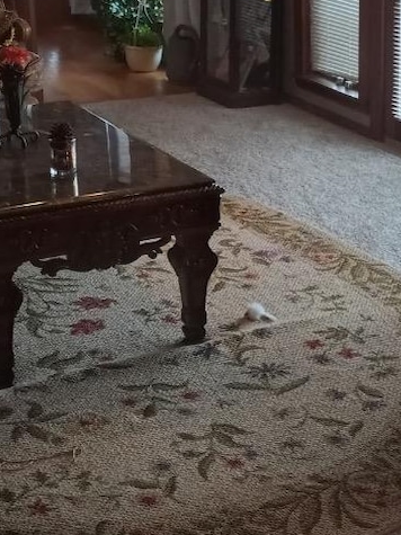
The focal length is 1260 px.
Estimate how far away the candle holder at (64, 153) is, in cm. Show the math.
Endpoints: (60, 121), (64, 177)
True span ≈ 16.5 cm
Span in pixels = √((64 − 60)² + (177 − 121)²) = 56 px
Depth = focal length × true span / span in pixels = 1260 × 16.5 / 56 = 371.2 cm
